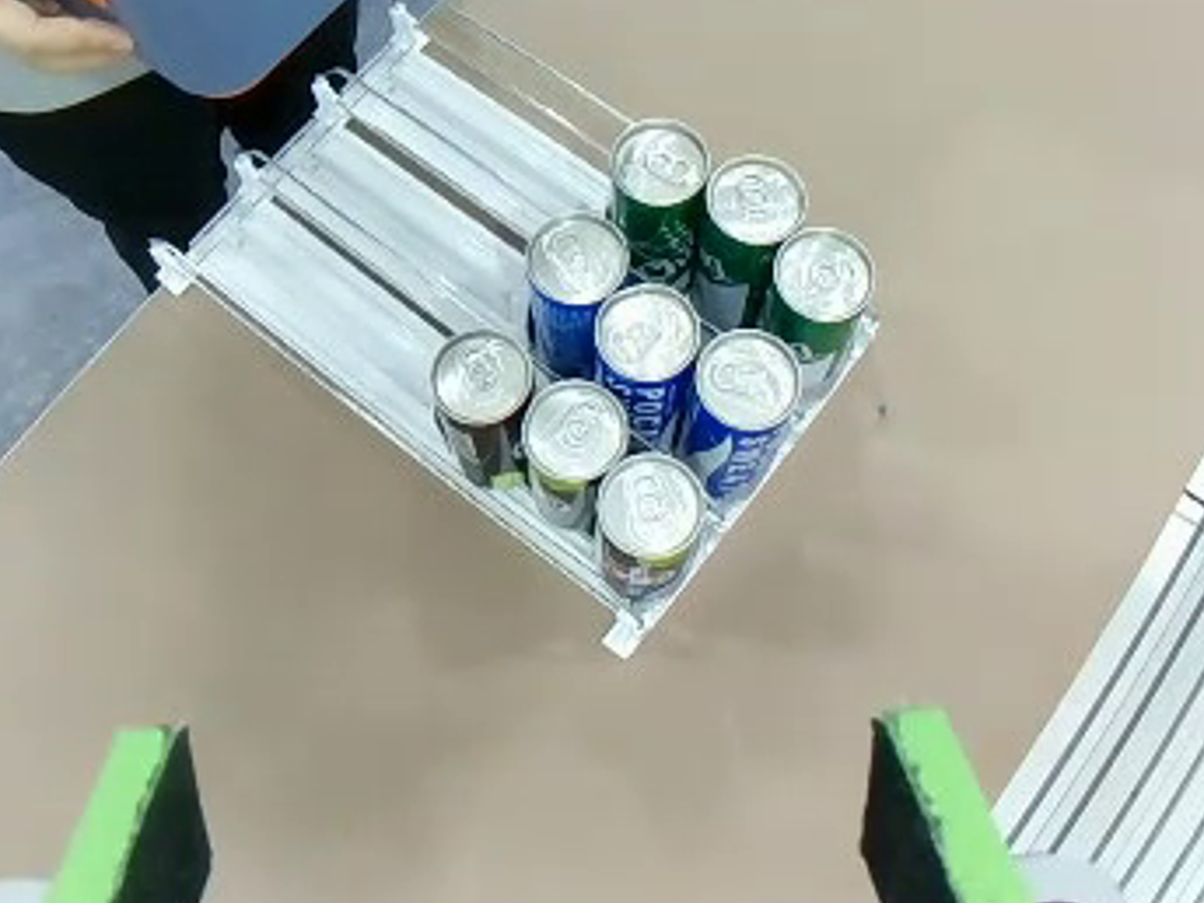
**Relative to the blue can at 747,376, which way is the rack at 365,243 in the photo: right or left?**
left

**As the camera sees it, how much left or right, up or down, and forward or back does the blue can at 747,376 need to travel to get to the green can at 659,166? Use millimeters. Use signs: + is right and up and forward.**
[-37, +107, +45]

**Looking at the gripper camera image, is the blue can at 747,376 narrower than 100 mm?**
Yes

